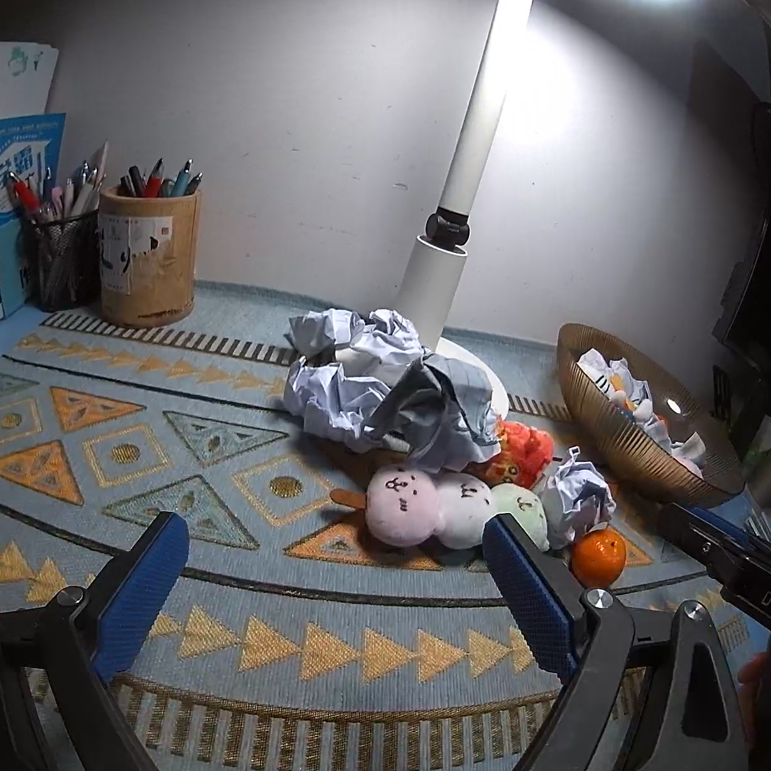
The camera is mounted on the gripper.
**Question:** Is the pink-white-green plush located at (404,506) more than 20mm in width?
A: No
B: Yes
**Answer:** B

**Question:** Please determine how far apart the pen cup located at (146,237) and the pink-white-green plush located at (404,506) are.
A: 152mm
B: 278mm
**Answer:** B

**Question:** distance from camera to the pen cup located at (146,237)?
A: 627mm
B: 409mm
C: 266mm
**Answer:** C

